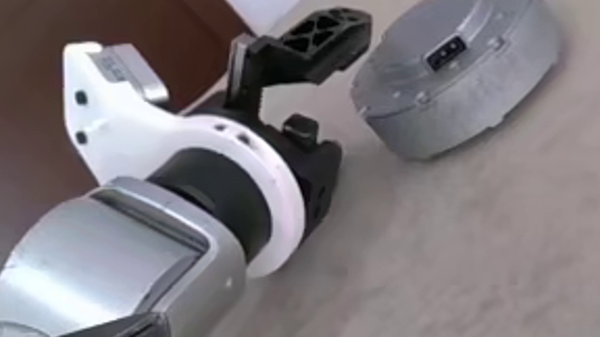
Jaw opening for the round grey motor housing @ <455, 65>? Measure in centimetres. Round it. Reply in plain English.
To grasp the round grey motor housing @ <455, 65>, the gripper must open about 8 cm.
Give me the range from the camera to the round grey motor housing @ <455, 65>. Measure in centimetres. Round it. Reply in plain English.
The estimated depth of the round grey motor housing @ <455, 65> from the camera is 32 cm.
